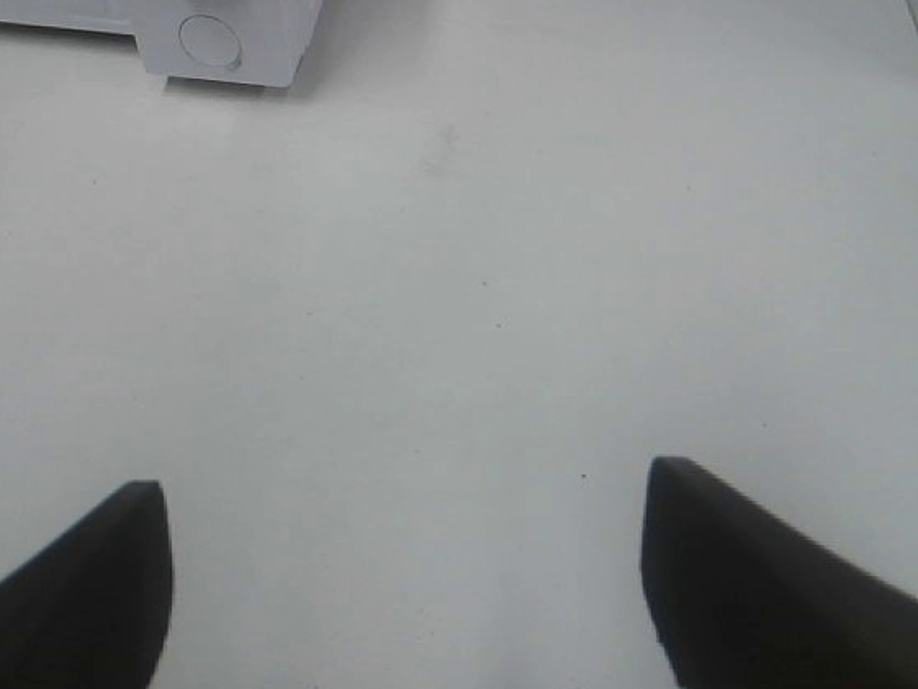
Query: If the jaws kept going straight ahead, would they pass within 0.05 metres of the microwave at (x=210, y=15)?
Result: nope
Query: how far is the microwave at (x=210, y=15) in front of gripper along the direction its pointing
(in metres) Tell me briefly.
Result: Approximately 0.391 metres.
